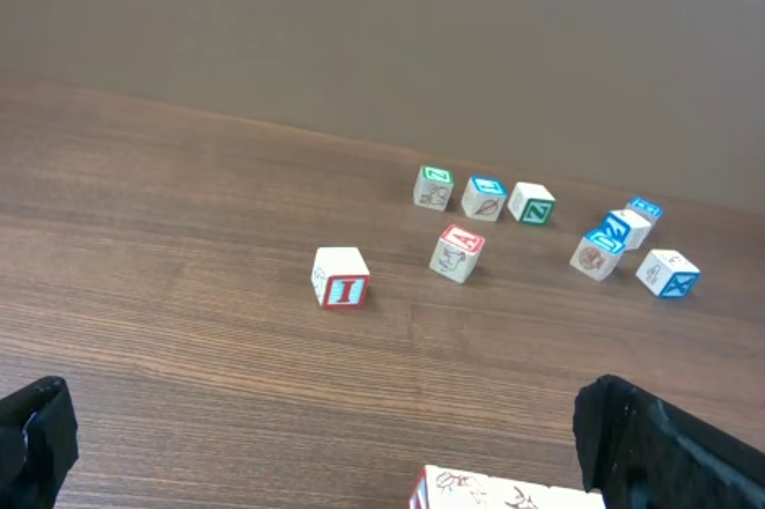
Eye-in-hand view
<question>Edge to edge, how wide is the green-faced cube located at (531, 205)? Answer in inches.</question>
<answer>1.6in</answer>
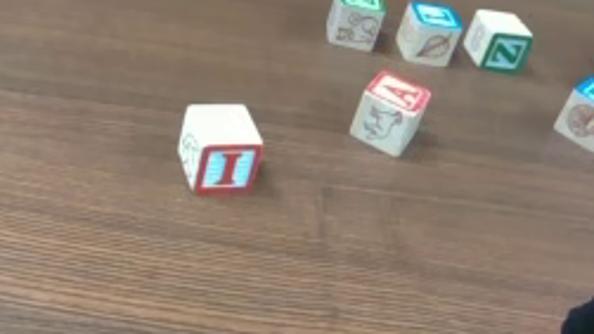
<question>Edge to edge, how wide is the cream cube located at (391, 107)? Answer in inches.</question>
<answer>1.3in</answer>
